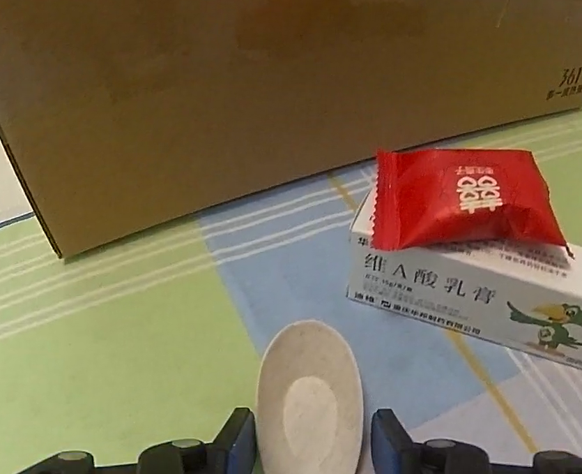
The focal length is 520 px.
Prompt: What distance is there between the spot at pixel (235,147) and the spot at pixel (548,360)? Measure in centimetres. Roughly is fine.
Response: It's about 14cm.

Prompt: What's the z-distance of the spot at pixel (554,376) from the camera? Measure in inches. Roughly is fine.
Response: 7in, roughly.

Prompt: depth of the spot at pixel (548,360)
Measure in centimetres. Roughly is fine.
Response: It's roughly 17cm from the lens.

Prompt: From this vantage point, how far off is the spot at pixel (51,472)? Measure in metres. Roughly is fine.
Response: Roughly 0.08m.

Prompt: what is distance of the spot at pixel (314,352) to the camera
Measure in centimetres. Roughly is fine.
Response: Approximately 16cm.

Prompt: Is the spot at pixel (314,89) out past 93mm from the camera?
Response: Yes.

